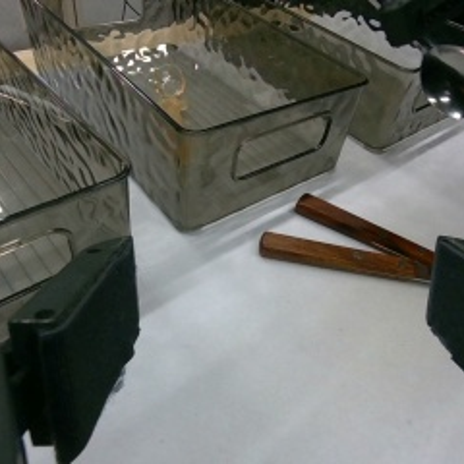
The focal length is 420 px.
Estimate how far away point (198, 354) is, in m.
0.213
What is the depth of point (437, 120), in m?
0.420
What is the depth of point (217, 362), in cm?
21.2
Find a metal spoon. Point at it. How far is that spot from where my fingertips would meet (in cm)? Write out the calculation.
Where the fingertips would meet: at (286, 260), depth ~ 11.4 cm
Metal spoon: at (457, 78), depth ~ 24.0 cm
Ahead = object depth - fingertip depth = 24.0 - 11.4 = 12.6 cm
Right of the fingertips ~ 10.9 cm
Down from the fingertips ~ -9.6 cm
Straight-line distance = sqrt(ahead**2 + right**2 + down**2) = sqrt(12.6**2 + 10.9**2 + (-9.6)**2) = 19.2 cm
